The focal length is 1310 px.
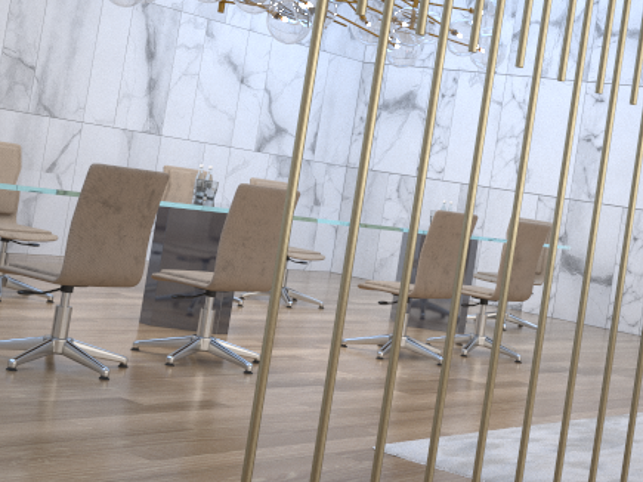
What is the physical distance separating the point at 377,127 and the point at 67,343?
29.9 ft

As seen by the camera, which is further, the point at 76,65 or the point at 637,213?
the point at 637,213

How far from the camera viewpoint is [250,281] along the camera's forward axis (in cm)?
715

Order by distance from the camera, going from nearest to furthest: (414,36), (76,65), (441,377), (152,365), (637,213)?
1. (441,377)
2. (152,365)
3. (414,36)
4. (76,65)
5. (637,213)

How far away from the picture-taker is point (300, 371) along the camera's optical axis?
7417mm

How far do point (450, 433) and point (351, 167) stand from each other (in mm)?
9428

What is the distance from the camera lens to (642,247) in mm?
13036

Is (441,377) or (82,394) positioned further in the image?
(82,394)

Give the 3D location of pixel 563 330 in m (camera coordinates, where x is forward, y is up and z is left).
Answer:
(12.36, -0.85, -2.29)

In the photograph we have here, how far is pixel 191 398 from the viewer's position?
20.2 feet

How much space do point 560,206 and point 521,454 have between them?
2.39 ft

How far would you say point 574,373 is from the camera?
13.1ft

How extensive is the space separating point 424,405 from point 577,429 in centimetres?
79

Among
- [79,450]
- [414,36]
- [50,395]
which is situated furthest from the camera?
[414,36]

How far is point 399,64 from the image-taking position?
955cm

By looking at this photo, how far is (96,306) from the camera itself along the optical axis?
9023 millimetres

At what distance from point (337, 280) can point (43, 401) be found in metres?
8.94

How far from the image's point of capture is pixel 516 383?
820cm

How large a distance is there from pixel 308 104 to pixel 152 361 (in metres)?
4.37

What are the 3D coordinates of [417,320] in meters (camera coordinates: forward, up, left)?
(10.66, -0.64, -0.78)

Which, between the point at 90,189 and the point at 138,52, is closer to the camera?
the point at 90,189

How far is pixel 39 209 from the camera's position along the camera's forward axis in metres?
12.1

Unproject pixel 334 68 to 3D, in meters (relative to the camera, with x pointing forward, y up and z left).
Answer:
(15.02, 1.98, -0.15)
